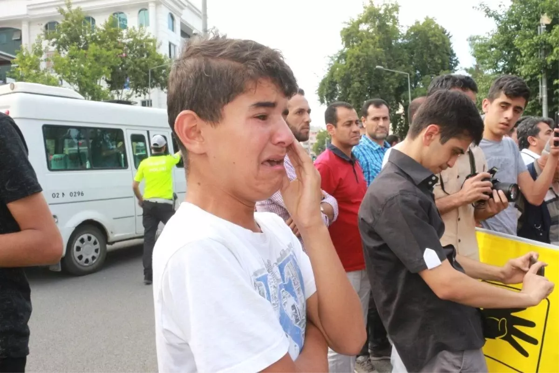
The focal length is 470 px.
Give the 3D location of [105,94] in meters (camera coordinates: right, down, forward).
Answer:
(-8.53, -4.52, 22.95)

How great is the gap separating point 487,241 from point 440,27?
1511 inches

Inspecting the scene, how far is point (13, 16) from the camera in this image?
47.9 meters

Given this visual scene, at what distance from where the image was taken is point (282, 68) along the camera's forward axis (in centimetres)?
122

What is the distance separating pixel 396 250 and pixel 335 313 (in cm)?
73

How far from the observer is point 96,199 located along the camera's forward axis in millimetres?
7340

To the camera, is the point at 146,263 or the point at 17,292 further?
the point at 146,263

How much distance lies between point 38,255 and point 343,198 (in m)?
2.78

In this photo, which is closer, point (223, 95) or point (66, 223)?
point (223, 95)

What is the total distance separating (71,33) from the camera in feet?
78.9

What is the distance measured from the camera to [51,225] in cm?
165

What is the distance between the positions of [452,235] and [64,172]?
594 cm

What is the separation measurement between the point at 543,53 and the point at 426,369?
18.0m

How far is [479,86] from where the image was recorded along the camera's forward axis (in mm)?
19906

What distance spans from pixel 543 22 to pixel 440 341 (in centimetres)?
1728

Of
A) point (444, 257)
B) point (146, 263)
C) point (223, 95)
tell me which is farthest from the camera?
point (146, 263)

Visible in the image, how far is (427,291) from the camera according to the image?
205 cm

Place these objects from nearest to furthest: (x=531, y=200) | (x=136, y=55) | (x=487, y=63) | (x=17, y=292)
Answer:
(x=17, y=292)
(x=531, y=200)
(x=487, y=63)
(x=136, y=55)

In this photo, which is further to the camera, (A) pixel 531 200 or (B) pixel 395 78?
(B) pixel 395 78

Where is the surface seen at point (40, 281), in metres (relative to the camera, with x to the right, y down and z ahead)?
(-3.47, 1.38, 6.81)

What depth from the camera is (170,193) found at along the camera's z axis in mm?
7043

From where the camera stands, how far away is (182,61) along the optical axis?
4.03ft

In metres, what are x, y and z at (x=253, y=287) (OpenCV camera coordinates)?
(-0.06, 0.24, 1.09)
